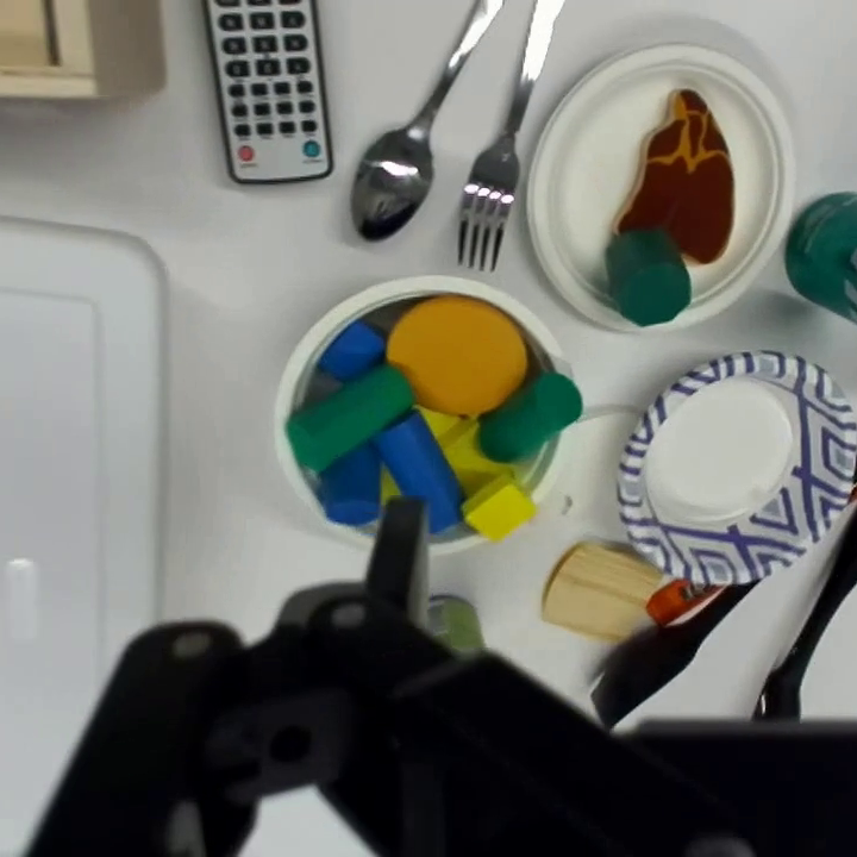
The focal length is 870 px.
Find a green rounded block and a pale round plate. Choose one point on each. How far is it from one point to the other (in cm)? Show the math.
Green rounded block: at (519, 426), depth ≈ 44.4 cm
Pale round plate: at (610, 114), depth ≈ 45.6 cm
Gap in the image plane ≈ 17.0 cm
Depth gap = 45.6 − 44.4 = 1.2 cm
Straight-line distance = √(gap in the image plane² + depth gap²) = √(17.0² + 1.2²) = 17.0 cm
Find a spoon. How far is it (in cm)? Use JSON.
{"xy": [392, 182], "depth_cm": 43.2}
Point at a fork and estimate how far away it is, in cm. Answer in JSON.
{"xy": [487, 200], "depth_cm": 45.7}
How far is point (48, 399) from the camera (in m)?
0.457
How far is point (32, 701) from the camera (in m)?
0.516
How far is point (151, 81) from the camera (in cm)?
38.6
